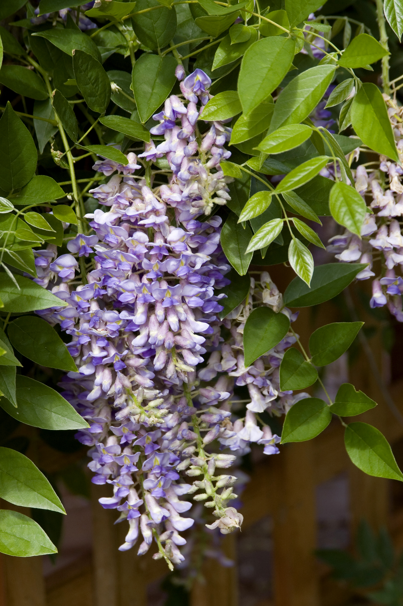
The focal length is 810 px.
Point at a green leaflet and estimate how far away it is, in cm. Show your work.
Location: (321, 284)
Edges: (284, 302), (365, 263)
Size in the image = sqrt((365 - 284)**2 + (302 - 263)**2) = 90 px
Actual size ~ 6.1 cm
Depth = focal length * actual size / size in the image = 810 * 6.1 / 90 = 54.9 cm
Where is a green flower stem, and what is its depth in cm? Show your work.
Location: (205, 458)
Edges: (184, 383), (219, 516)
Size in the image = sqrt((219 - 184)**2 + (516 - 383)**2) = 138 px
Actual size ~ 8.6 cm
Depth = focal length * actual size / size in the image = 810 * 8.6 / 138 = 50.5 cm
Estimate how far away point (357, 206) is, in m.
0.447
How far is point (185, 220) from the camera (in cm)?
49.4
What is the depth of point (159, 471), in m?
0.526
